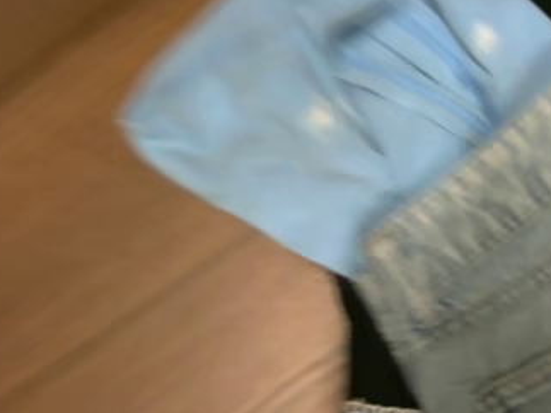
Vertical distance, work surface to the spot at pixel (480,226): 44 mm
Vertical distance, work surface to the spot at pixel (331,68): 35 mm
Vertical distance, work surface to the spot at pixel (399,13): 38 mm
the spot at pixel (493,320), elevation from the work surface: 39 mm
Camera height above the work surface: 308 mm
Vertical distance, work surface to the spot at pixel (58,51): 0 mm
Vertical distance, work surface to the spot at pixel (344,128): 28 mm
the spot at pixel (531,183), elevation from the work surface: 49 mm
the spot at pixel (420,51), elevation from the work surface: 34 mm
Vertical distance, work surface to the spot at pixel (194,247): 0 mm
